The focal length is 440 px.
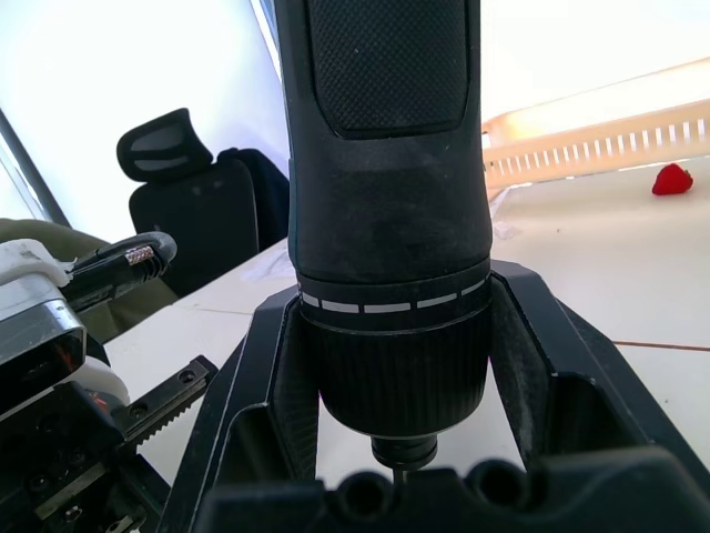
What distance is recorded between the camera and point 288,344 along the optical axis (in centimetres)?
7.3

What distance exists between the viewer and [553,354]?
6.1cm

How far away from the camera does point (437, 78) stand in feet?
0.218

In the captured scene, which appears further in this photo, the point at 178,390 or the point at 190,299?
the point at 190,299

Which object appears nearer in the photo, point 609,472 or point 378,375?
point 609,472

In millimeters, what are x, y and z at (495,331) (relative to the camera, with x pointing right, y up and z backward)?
(27, -13, -83)

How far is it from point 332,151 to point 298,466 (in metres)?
0.050

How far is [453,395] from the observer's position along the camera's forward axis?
8.2 centimetres

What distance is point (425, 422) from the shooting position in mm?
83

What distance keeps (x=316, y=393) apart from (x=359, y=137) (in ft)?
0.168

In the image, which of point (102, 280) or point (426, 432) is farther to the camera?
point (102, 280)

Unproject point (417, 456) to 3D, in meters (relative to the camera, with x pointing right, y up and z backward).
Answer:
(0.014, -0.043, -0.096)

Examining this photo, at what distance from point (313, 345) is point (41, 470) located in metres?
0.108

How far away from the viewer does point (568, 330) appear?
65 mm

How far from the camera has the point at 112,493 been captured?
0.142m

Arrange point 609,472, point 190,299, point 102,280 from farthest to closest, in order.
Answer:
point 190,299 → point 102,280 → point 609,472

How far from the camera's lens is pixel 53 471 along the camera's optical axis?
0.412 ft

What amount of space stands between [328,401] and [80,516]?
11.0cm

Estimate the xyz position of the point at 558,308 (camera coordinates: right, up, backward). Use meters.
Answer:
(0.033, -0.007, -0.070)

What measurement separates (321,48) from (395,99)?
13 millimetres

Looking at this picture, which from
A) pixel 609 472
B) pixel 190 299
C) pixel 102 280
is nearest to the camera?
pixel 609 472

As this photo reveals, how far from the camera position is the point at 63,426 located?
0.431 feet

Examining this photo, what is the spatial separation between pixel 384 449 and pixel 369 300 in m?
0.042
